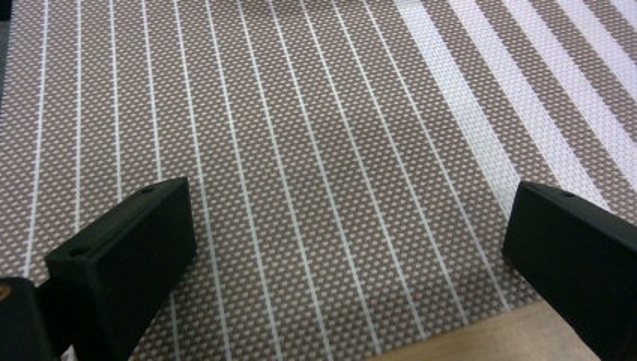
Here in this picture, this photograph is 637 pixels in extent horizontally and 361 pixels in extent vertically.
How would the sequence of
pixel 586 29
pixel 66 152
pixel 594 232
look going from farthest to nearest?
pixel 586 29 → pixel 66 152 → pixel 594 232

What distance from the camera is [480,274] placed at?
0.094m

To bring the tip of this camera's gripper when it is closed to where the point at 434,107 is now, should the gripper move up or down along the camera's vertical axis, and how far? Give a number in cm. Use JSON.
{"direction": "up", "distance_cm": 3.4}

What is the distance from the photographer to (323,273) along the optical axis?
94 mm

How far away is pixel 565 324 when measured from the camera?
0.292 ft

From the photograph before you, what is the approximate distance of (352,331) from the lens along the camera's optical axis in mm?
88

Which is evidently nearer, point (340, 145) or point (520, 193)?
point (520, 193)

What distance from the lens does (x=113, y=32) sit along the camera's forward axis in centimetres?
13.0

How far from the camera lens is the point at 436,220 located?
101 mm

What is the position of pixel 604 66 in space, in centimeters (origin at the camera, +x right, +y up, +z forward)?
(11.2, 4.5, 12.6)

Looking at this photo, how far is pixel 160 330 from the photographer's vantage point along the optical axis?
88 mm

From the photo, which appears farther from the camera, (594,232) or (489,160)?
(489,160)

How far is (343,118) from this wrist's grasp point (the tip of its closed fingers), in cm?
3.0

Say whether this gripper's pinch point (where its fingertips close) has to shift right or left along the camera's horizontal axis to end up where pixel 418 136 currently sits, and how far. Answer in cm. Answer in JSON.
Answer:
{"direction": "right", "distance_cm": 2.5}

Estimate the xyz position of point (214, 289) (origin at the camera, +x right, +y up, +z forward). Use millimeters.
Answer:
(-30, -31, 92)

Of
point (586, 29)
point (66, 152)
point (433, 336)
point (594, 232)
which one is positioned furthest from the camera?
point (586, 29)

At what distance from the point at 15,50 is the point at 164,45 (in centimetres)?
5.7

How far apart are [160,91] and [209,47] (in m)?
0.026

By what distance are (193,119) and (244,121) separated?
0.018 meters

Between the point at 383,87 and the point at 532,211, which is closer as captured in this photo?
the point at 532,211

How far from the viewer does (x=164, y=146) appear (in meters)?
0.110

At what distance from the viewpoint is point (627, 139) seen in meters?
0.114

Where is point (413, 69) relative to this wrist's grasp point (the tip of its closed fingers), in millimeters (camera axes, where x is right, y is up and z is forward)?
(27, 50, 10)

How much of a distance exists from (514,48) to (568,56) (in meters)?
0.021

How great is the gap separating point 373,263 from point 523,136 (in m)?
0.071

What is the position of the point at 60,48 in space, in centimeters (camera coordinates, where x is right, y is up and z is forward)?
(-10.0, 5.1, 12.6)

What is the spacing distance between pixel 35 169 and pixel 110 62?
0.154 ft
